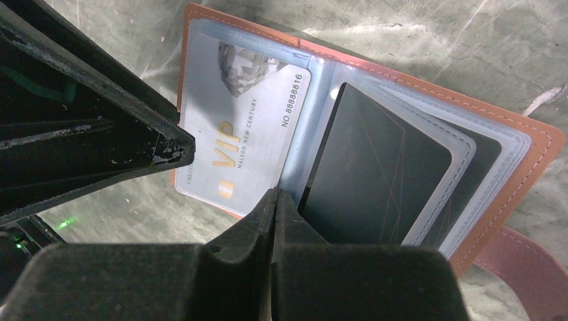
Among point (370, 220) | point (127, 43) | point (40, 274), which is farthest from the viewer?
point (127, 43)

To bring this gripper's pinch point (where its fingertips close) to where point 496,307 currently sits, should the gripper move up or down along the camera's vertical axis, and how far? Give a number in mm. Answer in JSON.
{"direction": "down", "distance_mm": 48}

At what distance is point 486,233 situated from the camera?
11.3 centimetres

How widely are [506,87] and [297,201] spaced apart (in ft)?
0.305

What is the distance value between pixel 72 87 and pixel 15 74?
1.3 cm

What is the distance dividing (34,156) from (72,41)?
0.047 m

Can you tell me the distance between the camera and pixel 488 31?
9.8 centimetres

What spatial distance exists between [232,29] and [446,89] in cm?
8.9

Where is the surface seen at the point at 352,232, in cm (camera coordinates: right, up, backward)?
(2.7, -3.1, -12.4)

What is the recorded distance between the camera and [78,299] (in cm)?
3.0

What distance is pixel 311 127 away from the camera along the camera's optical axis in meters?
0.129

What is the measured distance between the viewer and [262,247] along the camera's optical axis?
7.8 cm

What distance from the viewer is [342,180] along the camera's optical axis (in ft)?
0.396

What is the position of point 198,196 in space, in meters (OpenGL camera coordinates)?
(-0.052, -0.022, -0.167)

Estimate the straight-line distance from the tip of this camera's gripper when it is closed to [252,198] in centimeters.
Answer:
1.5

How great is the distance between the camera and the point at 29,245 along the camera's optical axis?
11.43 inches

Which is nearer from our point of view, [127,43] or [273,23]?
[273,23]

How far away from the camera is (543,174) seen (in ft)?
0.344

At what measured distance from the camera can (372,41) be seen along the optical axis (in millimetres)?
114

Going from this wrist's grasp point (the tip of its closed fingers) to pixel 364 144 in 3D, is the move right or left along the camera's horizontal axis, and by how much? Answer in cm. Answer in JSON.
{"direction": "right", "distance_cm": 3.5}

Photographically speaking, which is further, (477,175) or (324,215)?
(324,215)

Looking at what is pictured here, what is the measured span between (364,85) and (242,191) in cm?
8.4

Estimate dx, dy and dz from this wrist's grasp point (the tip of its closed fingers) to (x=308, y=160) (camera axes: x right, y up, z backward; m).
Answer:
(0.015, 0.018, 0.016)

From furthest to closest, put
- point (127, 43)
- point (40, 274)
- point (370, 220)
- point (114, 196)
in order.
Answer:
point (114, 196), point (127, 43), point (370, 220), point (40, 274)

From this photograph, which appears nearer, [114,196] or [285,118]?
[285,118]

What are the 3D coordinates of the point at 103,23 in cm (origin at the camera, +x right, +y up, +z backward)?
(-10.9, 8.0, -16.8)

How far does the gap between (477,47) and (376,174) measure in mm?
57
